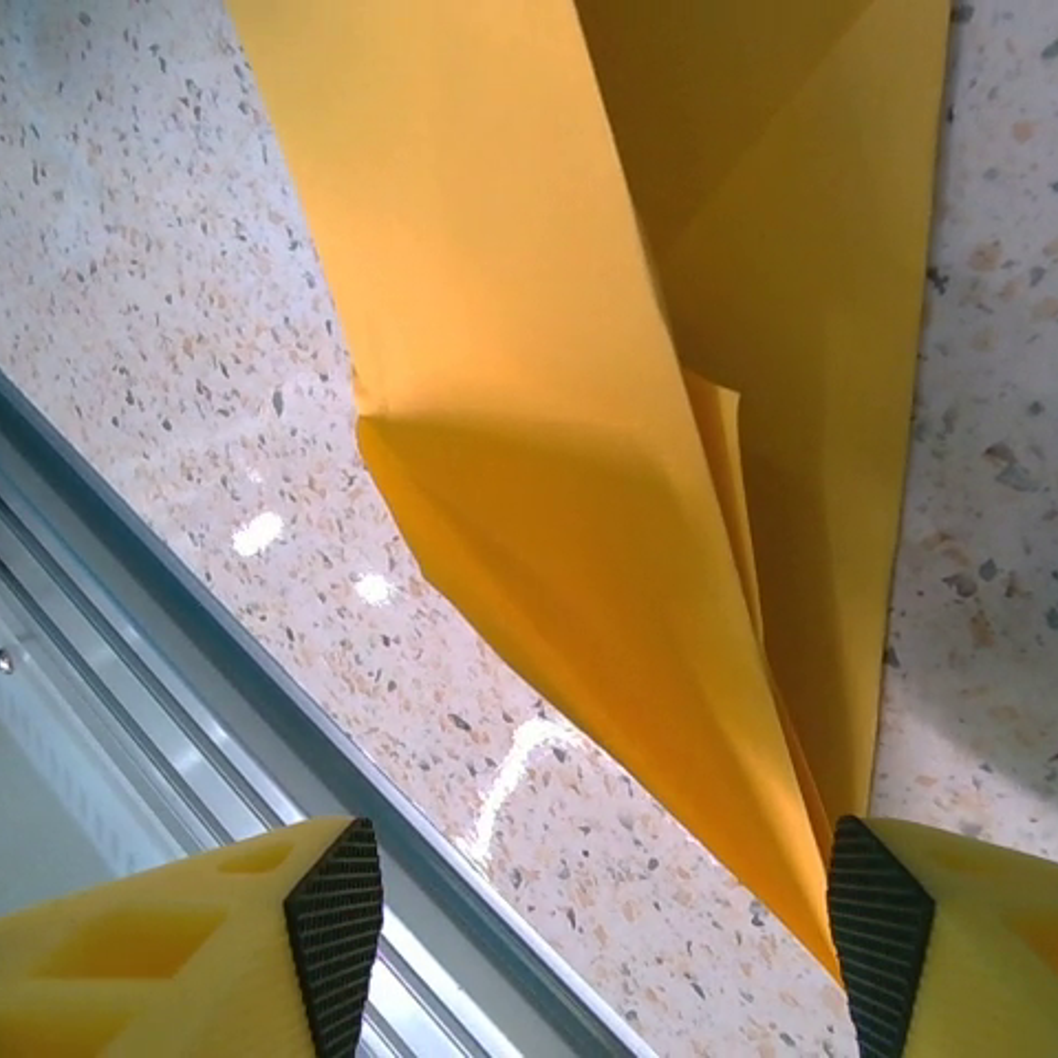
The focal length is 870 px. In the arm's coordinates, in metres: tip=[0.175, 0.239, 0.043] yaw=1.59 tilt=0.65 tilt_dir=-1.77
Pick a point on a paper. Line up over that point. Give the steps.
Paper: at (737, 170)
Where the gripper would land: (726, 745)
Error right in the image ≈ -0.006 m
Error up in the image ≈ 0.070 m
Image right, in the arm's axes = (cos(yaw), sin(yaw)) = (cos(1.59), sin(1.59)) = (-0.019, 1.000)
Image up, in the arm's axes = (-sin(yaw), cos(yaw)) = (-1.000, -0.019)
Move = error right × image right + error up × image up = -0.006 × (-0.019, 1.000) + 0.070 × (-1.000, -0.019) = (-0.070, -0.007) m
New position = tip + move = (0.175, 0.239) + (-0.070, -0.007) = (0.105, 0.232) m
Distance to move = √((-0.070)² + (-0.007)²) = 0.070 m
Lined up already (within 0.02 m)? 0.070 ≥ 0.02, so no
